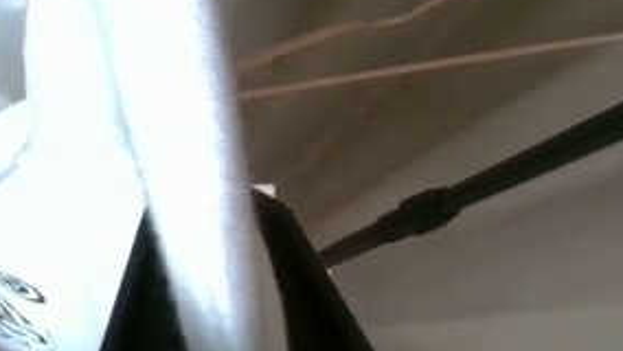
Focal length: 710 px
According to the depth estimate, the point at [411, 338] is 48 inches from the camera.
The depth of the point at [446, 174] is 37 inches.
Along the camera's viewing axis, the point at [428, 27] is 32 inches out.
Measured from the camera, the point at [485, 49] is 31 inches away.
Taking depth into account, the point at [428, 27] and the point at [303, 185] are 19 inches apart.
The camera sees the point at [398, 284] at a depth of 46 inches.
